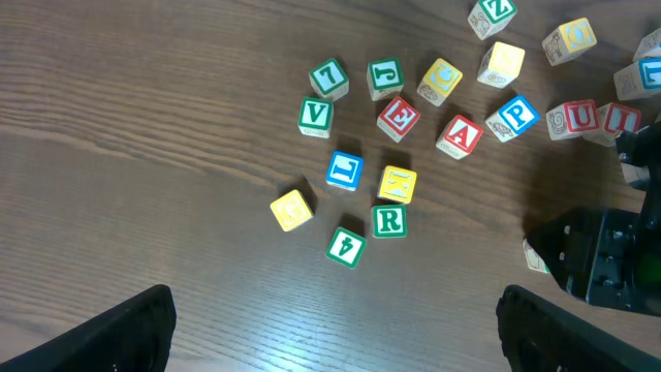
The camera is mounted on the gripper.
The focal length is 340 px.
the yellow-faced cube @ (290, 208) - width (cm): 3
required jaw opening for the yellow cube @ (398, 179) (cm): 3
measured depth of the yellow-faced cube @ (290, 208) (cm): 32
